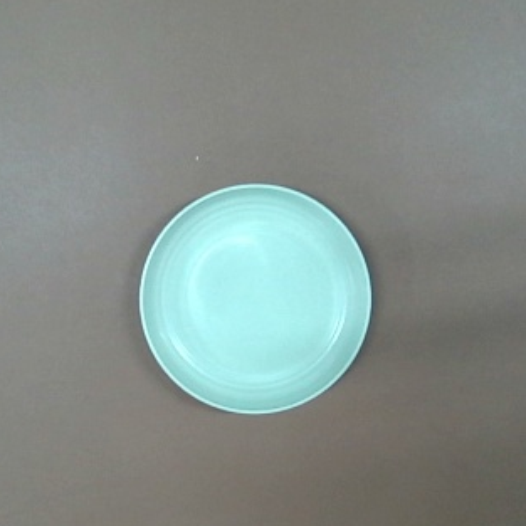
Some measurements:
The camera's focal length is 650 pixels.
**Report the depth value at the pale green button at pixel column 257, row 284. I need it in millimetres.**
Somewhere near 542 millimetres.

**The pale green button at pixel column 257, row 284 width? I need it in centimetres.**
Something like 19 centimetres.

